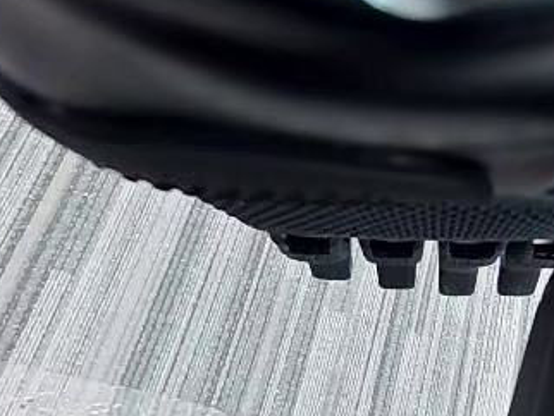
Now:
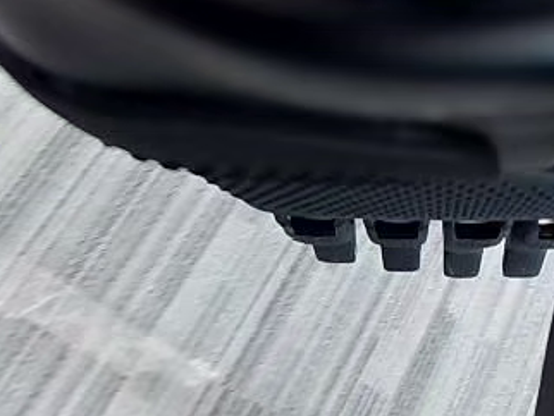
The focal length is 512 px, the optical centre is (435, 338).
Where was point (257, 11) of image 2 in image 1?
on the gripper
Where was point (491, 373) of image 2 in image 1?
out of view
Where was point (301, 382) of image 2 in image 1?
out of view
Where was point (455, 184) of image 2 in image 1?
on the gripper
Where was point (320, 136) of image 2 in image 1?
on the gripper
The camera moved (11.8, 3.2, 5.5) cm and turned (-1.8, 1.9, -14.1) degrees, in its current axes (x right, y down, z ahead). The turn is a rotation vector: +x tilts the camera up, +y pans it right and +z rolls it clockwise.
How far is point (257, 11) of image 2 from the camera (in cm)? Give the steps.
Match in image 1: it moves with the camera, so can't triangulate
Depth: about 3.9 cm
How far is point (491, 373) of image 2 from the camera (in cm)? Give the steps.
Match in image 1: out of view, so can't triangulate
Depth: about 70.0 cm
